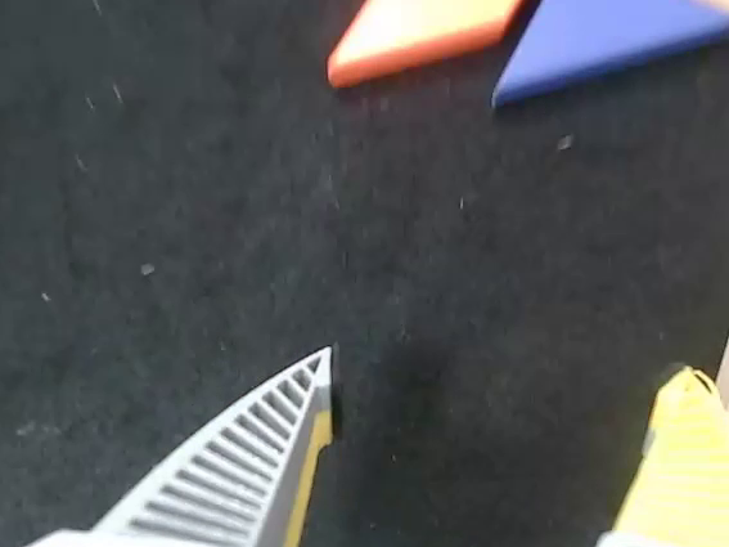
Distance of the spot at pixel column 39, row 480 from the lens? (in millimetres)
143 mm
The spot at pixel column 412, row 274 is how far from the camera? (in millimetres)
150 mm
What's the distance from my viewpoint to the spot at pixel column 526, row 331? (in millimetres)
146 mm
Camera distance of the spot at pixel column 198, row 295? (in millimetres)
151 mm
